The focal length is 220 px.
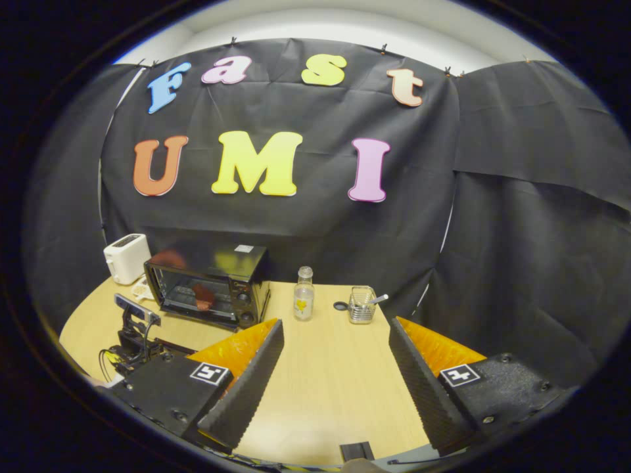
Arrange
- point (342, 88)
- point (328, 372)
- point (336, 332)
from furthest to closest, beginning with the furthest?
point (342, 88) > point (336, 332) > point (328, 372)

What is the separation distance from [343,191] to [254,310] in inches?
23.53

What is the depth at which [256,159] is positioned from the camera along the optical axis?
785 mm

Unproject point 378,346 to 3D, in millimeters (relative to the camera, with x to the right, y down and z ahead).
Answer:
(168, 344, 487)

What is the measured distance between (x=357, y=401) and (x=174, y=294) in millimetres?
612

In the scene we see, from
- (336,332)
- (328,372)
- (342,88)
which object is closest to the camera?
(328,372)

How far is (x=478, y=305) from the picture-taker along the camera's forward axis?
24.33 inches

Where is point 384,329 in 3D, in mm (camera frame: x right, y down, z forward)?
(205, 322, 560)

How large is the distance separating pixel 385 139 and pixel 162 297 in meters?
1.05

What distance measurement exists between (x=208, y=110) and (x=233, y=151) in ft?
0.94

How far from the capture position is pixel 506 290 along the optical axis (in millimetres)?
504

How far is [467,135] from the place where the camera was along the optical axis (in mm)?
691

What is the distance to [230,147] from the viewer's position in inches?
29.93

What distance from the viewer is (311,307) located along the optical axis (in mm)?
593

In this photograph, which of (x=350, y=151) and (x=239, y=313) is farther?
(x=350, y=151)

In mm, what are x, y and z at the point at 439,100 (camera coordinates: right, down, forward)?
(589, -785, 697)

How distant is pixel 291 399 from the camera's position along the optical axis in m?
0.31

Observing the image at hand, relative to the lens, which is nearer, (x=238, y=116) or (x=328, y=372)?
(x=328, y=372)

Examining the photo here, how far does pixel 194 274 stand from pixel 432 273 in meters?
1.02

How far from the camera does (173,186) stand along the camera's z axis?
0.75 metres

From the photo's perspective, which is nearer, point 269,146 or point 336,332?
point 336,332

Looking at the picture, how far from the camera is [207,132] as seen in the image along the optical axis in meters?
0.72

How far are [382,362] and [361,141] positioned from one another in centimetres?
87.3
